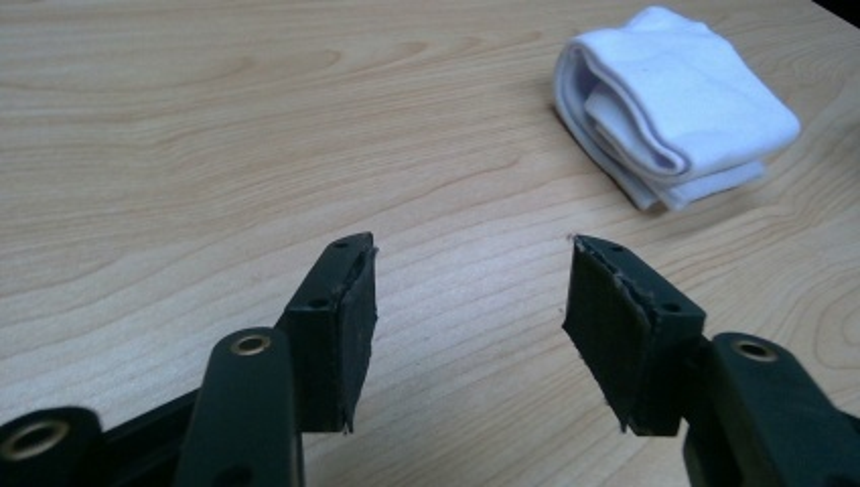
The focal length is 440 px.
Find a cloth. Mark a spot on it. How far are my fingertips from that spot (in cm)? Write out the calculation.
Where the fingertips would meet: pixel (467, 273), depth ≈ 11.4 cm
Cloth: pixel (674, 100), depth ≈ 18.8 cm
Forward = object depth − fingertip depth = 18.8 − 11.4 = 7.4 cm
Right of the fingertips ≈ 9.5 cm
Down from the fingertips ≈ -6.9 cm
Straight-line distance = √(forward² + right² + down²) = √(7.4² + 9.5² + (-6.9)²) = 13.9 cm
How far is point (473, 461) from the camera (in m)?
0.12
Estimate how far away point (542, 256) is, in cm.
17.0
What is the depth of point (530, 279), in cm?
16.2
